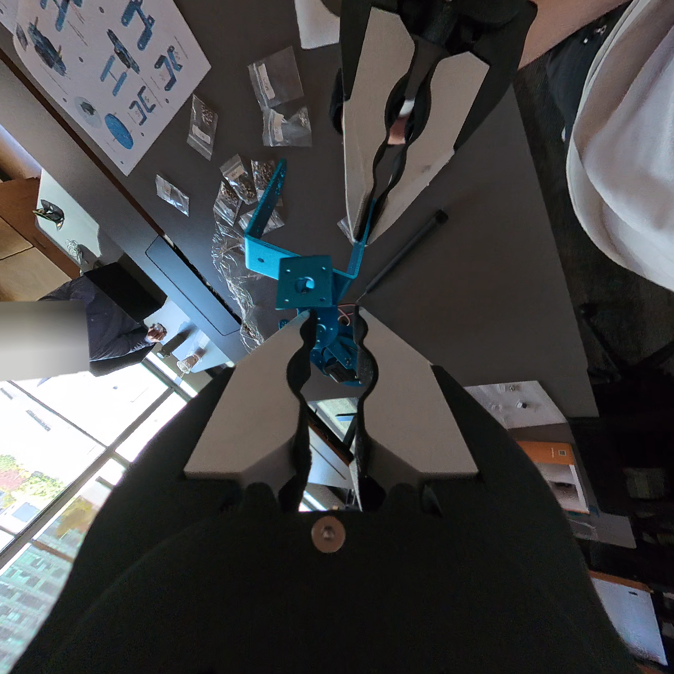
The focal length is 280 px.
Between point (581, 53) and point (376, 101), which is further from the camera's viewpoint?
point (581, 53)

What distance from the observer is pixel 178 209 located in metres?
0.512

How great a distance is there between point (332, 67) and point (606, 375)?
1639mm

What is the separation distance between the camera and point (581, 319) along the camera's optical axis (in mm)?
1383

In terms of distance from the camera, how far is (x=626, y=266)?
33.1 centimetres

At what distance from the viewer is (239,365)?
0.095 m

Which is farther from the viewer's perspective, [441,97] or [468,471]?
[441,97]

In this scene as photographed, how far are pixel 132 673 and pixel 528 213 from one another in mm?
409

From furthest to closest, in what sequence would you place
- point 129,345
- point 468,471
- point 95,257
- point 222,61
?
point 129,345 > point 95,257 > point 222,61 > point 468,471

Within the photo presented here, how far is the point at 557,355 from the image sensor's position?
16.11 inches

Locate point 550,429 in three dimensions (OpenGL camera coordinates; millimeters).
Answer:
(766, -331, -1015)

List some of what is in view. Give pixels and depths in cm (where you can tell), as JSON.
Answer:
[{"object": "blue assembly", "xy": [328, 350]}, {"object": "square blue plate", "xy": [304, 282], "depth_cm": 13.1}]

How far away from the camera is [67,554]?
8.084 feet

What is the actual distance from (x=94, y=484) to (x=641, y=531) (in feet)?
14.447

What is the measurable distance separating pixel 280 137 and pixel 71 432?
357.2cm

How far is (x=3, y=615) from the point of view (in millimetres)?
2152

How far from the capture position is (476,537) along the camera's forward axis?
50mm

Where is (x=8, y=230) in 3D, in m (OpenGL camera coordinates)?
(-2.543, 0.823, -2.192)
